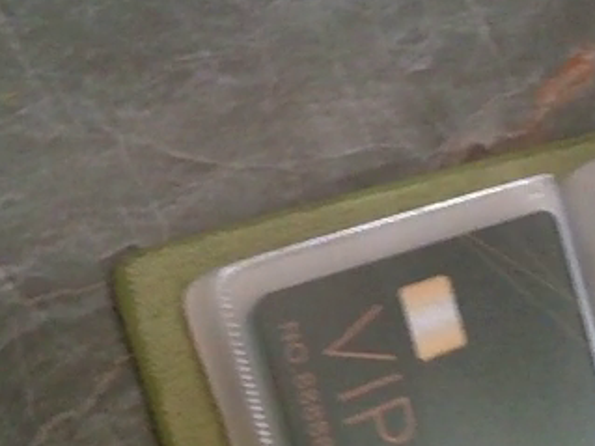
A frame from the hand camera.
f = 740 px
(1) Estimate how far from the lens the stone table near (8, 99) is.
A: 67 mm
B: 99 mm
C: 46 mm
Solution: B
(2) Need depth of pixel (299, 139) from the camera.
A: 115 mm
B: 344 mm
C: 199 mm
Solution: A
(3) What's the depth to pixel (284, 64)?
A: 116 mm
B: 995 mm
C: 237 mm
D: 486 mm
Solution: A
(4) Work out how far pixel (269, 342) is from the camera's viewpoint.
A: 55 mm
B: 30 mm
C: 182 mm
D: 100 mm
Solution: D
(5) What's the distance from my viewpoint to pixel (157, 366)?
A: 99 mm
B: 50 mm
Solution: A
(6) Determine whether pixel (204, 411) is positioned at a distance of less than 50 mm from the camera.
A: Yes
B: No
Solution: B
